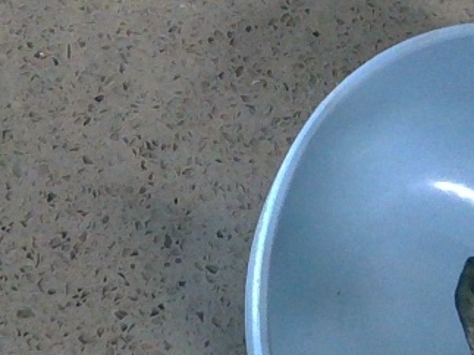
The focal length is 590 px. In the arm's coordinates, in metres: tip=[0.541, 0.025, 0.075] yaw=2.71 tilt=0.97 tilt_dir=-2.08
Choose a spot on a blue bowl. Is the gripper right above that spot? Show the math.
Blue bowl: pixel (471, 141)
Spot straight below the gripper: (153, 333)
Error right in the picture ≈ 0.089 m
Error up in the picture ≈ 0.053 m
Picture right, in the arm's axes = (cos(yaw), sin(yaw)) = (cos(2.71), sin(2.71)) = (-0.908, 0.418)
Picture up, in the arm's axes = (-sin(yaw), cos(yaw)) = (-0.418, -0.908)
Move = error right × picture right + error up × picture up = 0.089 × (-0.908, 0.418) + 0.053 × (-0.418, -0.908) = (-0.103, -0.011) m
Goal = tip + move = (0.541, 0.025) + (-0.103, -0.011) = (0.438, 0.014) m
Distance to move = √((-0.103)² + (-0.011)²) = 0.104 m
Lined up (within 0.02 m)? 0.104 ≥ 0.02, so no
